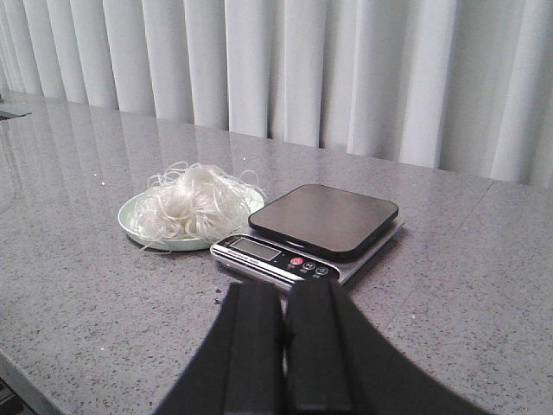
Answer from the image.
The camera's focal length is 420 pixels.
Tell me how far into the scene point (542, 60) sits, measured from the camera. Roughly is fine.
It's about 611 mm away.

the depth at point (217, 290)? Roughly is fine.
Depth: 420 mm.

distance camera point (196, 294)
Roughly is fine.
Roughly 416 mm from the viewpoint.

